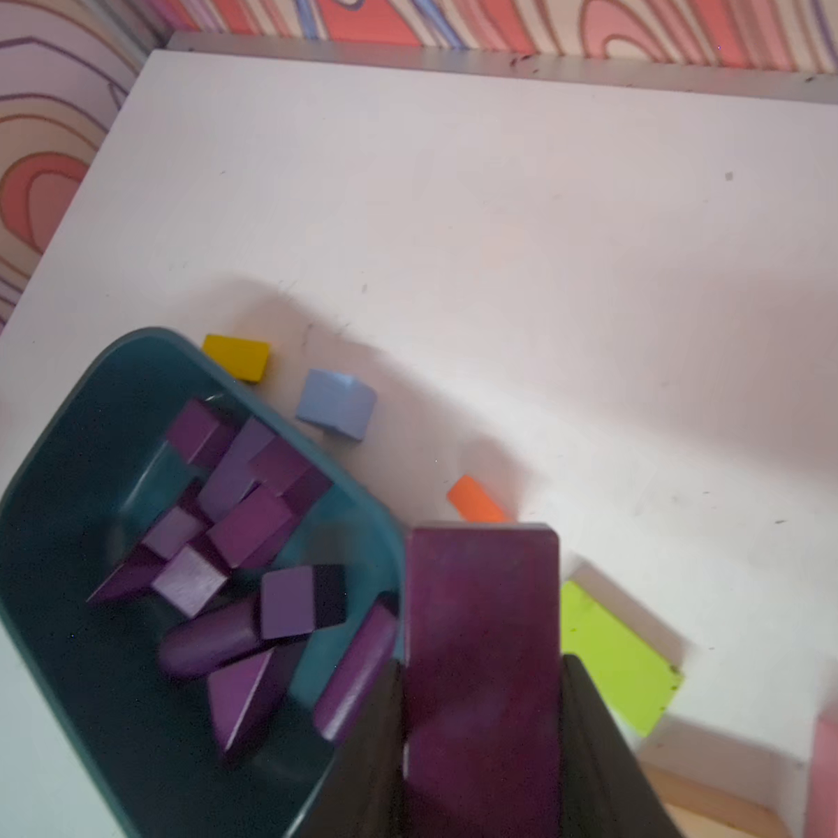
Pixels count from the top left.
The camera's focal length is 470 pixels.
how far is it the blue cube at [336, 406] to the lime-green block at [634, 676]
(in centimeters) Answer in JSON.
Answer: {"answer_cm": 19.4}
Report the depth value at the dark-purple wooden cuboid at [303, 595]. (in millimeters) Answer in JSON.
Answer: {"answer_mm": 238}
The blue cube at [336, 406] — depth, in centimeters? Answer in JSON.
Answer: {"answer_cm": 26.3}
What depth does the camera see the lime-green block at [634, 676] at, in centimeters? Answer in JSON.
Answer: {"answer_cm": 20.4}
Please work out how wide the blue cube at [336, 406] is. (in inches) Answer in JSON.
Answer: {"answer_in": 1.6}
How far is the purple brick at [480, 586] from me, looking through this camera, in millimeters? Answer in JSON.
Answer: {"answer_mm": 89}
